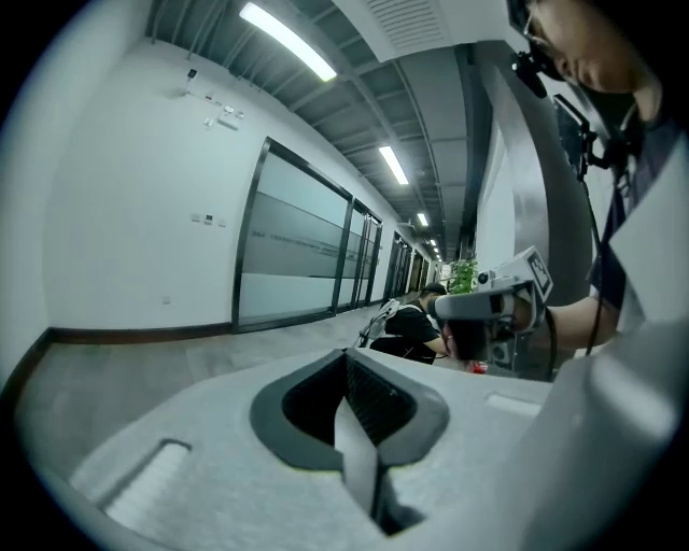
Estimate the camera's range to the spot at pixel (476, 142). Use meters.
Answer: 1.555
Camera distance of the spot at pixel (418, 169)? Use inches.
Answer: 110.1
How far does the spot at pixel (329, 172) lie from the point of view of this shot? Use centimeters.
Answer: 268.8
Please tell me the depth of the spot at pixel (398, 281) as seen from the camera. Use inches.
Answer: 189.0
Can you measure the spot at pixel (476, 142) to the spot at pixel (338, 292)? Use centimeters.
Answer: 348.6
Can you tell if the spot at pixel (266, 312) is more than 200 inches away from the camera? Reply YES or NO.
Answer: NO.
